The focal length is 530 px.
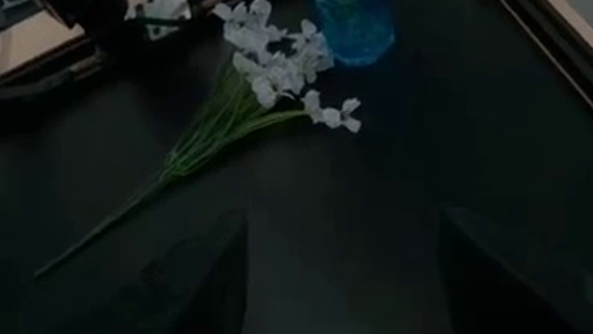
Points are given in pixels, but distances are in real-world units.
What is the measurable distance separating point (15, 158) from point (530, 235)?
0.51 meters

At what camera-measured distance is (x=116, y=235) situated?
47.7 cm

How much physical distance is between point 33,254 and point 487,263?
499 millimetres

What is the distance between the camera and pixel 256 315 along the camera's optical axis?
0.40m

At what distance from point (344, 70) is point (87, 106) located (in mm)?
285

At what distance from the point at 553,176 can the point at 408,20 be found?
0.20m

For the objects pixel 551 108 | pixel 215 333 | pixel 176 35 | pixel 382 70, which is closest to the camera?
pixel 215 333

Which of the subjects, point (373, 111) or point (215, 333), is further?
point (373, 111)

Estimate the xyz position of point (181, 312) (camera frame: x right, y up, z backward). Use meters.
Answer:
(-0.014, -0.017, -0.065)

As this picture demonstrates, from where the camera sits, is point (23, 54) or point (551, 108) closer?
point (551, 108)

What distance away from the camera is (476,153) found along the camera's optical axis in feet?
1.34

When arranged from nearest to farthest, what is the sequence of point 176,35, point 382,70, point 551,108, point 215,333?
point 215,333, point 551,108, point 382,70, point 176,35

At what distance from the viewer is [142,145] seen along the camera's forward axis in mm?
519

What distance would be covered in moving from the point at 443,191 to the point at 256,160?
0.16 metres

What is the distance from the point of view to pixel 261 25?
0.53 m

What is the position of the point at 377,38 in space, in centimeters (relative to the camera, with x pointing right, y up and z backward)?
(7.0, 11.2, -45.9)

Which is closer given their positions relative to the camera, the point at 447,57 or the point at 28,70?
the point at 447,57

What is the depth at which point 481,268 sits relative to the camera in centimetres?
8.5

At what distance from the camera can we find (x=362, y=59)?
474mm

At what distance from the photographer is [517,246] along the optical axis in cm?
8.6

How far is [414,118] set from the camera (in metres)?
0.44

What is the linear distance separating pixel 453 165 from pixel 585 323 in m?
0.36

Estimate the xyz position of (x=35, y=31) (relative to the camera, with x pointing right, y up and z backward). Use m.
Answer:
(-0.330, 0.171, -0.661)
